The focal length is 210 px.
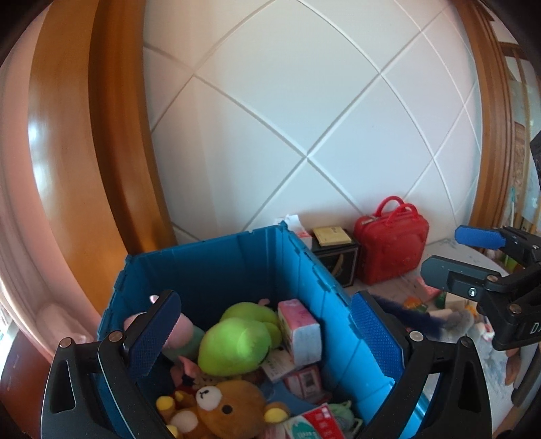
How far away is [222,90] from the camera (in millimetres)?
471

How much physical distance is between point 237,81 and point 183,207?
40.9 cm

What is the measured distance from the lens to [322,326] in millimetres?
328

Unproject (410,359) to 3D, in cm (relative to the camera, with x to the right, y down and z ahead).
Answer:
(5.4, 4.8, 5.2)

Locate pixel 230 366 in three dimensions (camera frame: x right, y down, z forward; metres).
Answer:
(-0.056, 0.214, 0.271)

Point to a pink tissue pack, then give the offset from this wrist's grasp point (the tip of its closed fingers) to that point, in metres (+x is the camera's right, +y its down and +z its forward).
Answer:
[300,327], offset (0.056, 0.127, 0.184)

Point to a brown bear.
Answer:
(222, 412)

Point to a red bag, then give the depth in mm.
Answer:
(388, 243), 573 mm

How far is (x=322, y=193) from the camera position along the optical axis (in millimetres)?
652

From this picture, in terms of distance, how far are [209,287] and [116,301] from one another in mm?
258

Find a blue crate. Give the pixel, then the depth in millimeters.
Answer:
(233, 256), 507 millimeters

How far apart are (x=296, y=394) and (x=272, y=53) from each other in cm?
82.8

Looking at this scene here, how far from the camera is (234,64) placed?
439mm

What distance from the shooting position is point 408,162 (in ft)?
2.095

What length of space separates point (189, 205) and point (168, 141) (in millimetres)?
207

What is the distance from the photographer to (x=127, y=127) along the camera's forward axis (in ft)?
1.237

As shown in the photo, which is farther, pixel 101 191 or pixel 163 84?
pixel 163 84

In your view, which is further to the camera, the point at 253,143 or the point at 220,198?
the point at 220,198

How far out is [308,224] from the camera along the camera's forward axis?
2.284 ft

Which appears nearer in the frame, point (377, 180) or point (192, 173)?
point (192, 173)

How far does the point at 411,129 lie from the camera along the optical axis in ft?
1.898

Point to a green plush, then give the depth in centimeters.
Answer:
[236, 341], 27.7 centimeters
